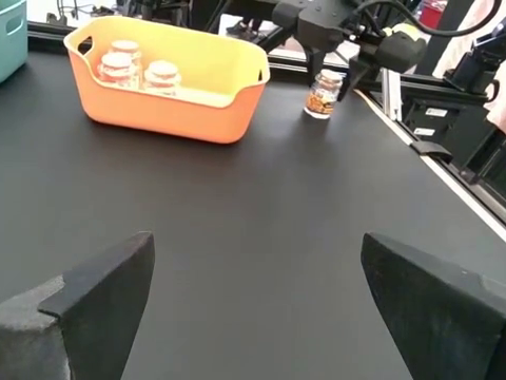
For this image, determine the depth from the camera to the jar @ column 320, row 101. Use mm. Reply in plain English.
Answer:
Relative to the camera, the jar @ column 320, row 101 sits at a depth of 472 mm.
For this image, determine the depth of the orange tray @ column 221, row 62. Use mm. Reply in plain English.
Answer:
Relative to the camera, the orange tray @ column 221, row 62 sits at a depth of 447 mm.
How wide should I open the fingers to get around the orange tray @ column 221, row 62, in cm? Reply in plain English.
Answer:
Width-wise, the orange tray @ column 221, row 62 comes in at 18.8 cm.
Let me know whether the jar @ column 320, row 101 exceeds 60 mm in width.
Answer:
No.
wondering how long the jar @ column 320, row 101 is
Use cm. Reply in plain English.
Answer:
In the real world, the longest dimension of the jar @ column 320, row 101 is about 6.4 cm.
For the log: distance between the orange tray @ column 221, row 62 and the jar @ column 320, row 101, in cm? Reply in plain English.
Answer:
The straight-line distance between the orange tray @ column 221, row 62 and the jar @ column 320, row 101 is 14.6 cm.
